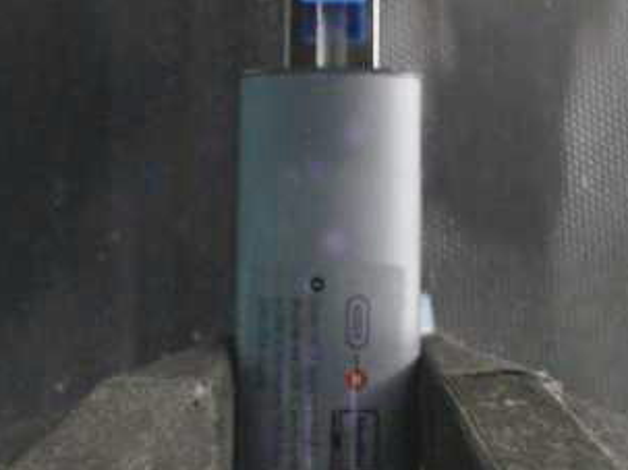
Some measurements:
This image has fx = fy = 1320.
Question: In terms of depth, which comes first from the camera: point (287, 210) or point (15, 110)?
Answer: point (287, 210)

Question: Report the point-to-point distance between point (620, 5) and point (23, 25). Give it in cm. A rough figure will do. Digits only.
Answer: 8

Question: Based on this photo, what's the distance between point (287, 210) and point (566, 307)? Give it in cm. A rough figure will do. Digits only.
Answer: 5

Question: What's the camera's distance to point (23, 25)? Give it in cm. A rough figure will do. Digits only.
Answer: 18

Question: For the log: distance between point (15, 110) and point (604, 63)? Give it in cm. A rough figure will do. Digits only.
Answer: 8

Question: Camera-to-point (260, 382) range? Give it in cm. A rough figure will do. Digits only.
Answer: 15

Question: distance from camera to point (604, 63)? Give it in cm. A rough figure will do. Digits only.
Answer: 18

